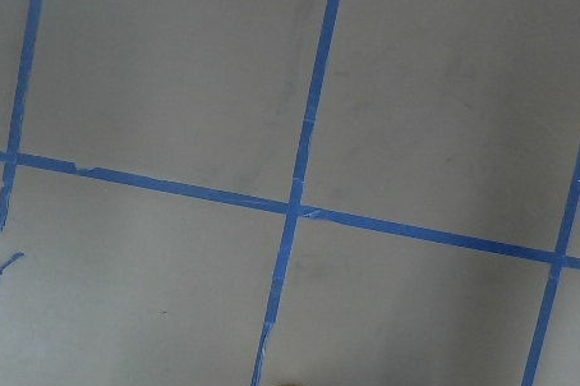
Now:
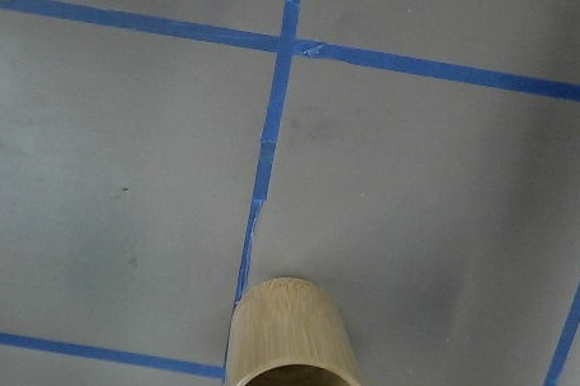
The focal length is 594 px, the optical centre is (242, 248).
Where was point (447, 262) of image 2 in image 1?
[416, 375]
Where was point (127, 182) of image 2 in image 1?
[166, 307]
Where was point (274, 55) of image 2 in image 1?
[284, 216]
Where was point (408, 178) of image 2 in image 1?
[384, 309]
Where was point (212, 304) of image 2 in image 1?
out of view
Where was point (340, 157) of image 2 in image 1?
[332, 292]
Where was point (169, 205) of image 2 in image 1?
[198, 325]
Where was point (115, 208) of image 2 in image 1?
[155, 328]
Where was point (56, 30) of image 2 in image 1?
[122, 192]
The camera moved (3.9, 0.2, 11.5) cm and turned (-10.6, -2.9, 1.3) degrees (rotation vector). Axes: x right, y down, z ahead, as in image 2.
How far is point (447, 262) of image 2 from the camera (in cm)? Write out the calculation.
Same point in image 1: (416, 375)
Lens distortion: small
Without the rotation = (416, 375) rotated by (10.6, 2.9, -1.3) degrees = (447, 260)
Disparity in y = 260 − 262 = -2 px, too small to triangulate
Depth ≈ 41.4 cm
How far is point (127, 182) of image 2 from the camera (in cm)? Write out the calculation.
Same point in image 1: (166, 307)
Lens distortion: small
Without the rotation = (166, 307) rotated by (10.6, 2.9, -1.3) degrees = (197, 198)
Disparity in x = 197 − 127 = 70 px
Pixels from centre = 197 − 242 = -45 px
Depth = (focal length × move right − pixels from centre × move ahead) / disparity = (594 × 3.9 − (-45) × 11.5) / 70 = (2316.6 − (-517.5)) / 70 = 2834.1 / 70 = 40.5 cm
